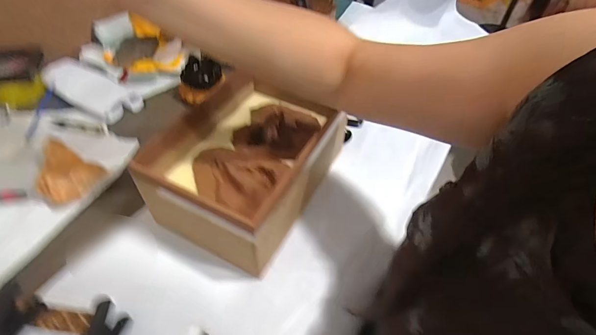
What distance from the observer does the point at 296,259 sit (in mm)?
438

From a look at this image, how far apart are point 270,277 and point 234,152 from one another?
0.178 meters

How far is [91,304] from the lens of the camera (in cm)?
39.7

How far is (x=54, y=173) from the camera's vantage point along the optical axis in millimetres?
459

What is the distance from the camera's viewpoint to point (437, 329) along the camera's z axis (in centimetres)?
22.8

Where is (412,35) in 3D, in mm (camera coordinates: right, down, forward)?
(301, -347, 896)

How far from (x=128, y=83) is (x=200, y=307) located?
0.488m

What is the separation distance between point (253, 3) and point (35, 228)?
0.426 metres

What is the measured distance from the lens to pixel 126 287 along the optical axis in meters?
0.408

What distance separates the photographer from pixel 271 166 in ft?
1.537

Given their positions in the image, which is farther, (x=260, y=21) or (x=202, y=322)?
(x=202, y=322)

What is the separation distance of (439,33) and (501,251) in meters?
0.855

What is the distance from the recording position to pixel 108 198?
0.506 metres

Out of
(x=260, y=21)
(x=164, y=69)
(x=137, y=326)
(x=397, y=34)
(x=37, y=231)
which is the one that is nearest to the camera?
(x=260, y=21)

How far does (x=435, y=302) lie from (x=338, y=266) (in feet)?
0.707

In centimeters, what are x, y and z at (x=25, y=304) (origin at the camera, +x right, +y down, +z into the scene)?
(-31.1, 15.7, 39.1)

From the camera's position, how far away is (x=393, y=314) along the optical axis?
27.8 centimetres

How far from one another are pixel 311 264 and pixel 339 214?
0.118 m

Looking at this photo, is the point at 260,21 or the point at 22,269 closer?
the point at 260,21

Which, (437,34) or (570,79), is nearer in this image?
(570,79)

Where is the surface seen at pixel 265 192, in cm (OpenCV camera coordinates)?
(-4.4, 3.4, 46.0)

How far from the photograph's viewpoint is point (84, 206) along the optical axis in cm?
49.3

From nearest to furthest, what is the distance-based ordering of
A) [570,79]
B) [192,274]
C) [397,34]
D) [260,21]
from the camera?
[570,79], [260,21], [192,274], [397,34]
